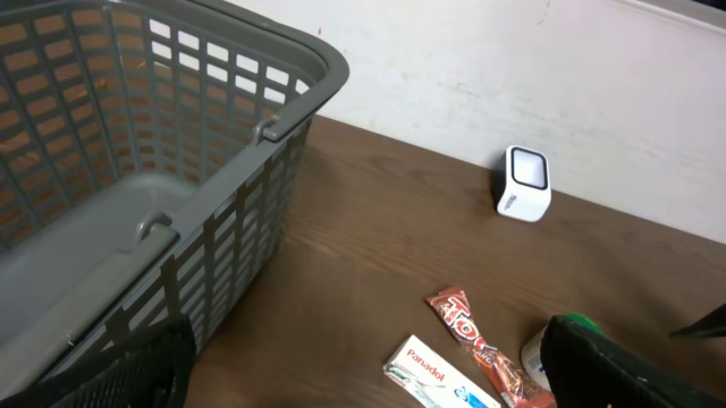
<question>Tell me the distance between the camera and pixel column 550, row 230. (Unit: centimetres) Answer in JSON.</question>
<answer>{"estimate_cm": 68.0}</answer>
<question>What distance separates pixel column 641, row 196 from the camera in centimetres? Answer in JSON.</question>
<answer>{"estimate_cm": 75.6}</answer>
<question>pixel column 318, row 162 further than 40 centimetres from cam
Answer in JSON.</question>
<answer>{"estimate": true}</answer>
